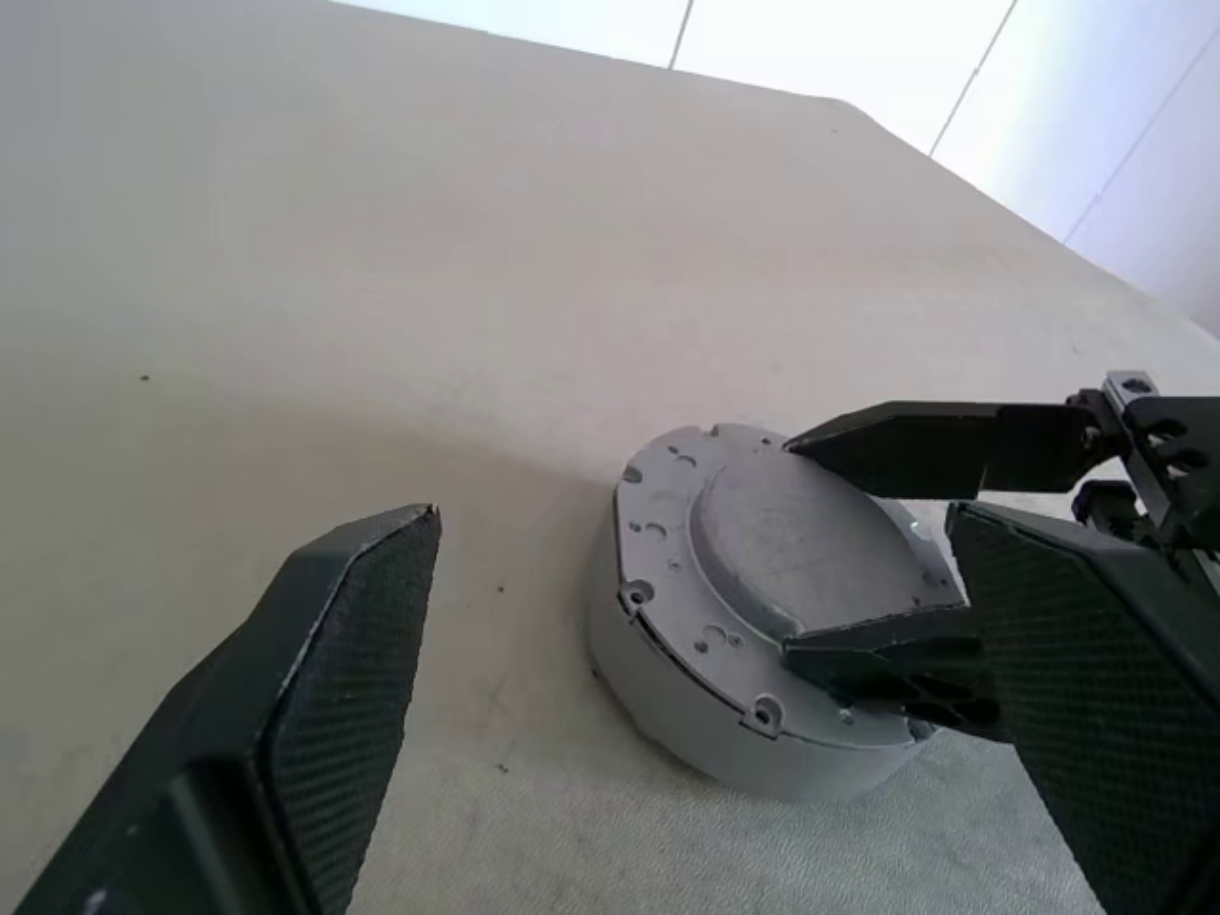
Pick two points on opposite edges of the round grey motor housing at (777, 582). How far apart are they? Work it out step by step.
Real span ≈ 8.4 cm
Opposite edges: (736, 787), (802, 460)
Apparent span = √((802 − 736)² + (787 − 460)²) = 334 px
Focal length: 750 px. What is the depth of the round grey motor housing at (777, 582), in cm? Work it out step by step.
Depth = focal length × real span / apparent span = 750 × 8.4 / 334 = 18.9 cm
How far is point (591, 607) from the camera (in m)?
0.18
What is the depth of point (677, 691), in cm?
15.7
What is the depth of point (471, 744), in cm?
16.2
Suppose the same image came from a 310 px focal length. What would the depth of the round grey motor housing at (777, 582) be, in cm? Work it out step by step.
Depth = focal length × real span / apparent span = 310 × 8.4 / 334 = 7.8 cm
